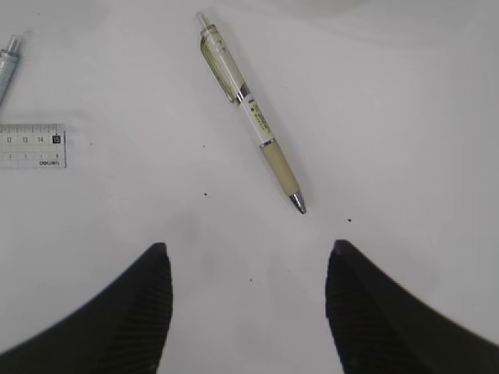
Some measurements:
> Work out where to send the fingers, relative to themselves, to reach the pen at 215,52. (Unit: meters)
0.018 m to the left / 0.042 m up / 0.157 m forward
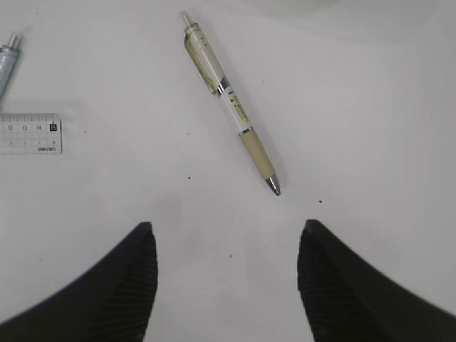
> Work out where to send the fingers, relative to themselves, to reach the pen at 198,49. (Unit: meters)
0.017 m to the left / 0.041 m up / 0.157 m forward
